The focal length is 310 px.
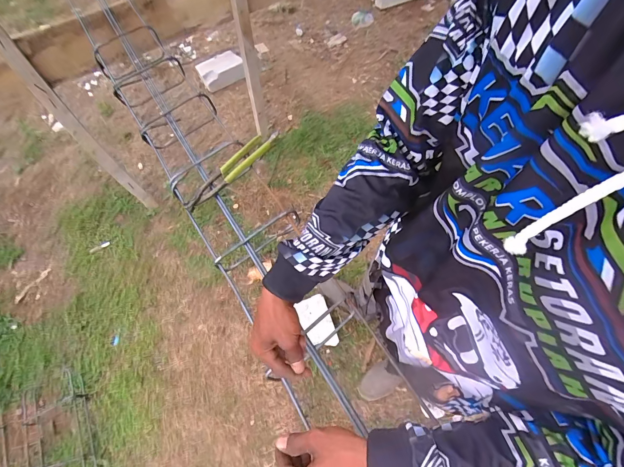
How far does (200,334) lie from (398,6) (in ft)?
7.994

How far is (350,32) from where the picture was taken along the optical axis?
7.090 feet

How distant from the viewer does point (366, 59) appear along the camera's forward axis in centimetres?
204.6

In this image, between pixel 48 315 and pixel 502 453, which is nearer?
pixel 502 453

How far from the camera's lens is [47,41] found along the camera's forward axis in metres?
0.959

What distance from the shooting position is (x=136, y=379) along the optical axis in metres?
1.239

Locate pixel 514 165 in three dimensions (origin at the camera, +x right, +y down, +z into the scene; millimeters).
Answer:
(137, -46, 211)

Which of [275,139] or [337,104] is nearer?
[275,139]

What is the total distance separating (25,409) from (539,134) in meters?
1.726

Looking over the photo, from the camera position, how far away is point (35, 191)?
5.248 ft

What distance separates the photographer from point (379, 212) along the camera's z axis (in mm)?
387

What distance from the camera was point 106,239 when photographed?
1.514 metres

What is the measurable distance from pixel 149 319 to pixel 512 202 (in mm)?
1463

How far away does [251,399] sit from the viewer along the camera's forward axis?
1.189 meters

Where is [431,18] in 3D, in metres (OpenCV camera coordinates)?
(0.803, -1.444, 2.092)

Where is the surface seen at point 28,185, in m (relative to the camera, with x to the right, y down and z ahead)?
(-1.453, -0.247, 1.599)

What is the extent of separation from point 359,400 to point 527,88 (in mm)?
1227

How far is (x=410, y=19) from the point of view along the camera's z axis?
211.7 cm

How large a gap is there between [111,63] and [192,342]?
109.5cm

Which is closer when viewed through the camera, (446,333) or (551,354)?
(551,354)

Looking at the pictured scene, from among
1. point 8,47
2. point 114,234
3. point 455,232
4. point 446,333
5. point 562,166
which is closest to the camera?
point 562,166

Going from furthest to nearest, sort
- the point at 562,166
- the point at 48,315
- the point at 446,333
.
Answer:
the point at 48,315, the point at 446,333, the point at 562,166

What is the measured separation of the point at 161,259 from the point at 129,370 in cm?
47.8
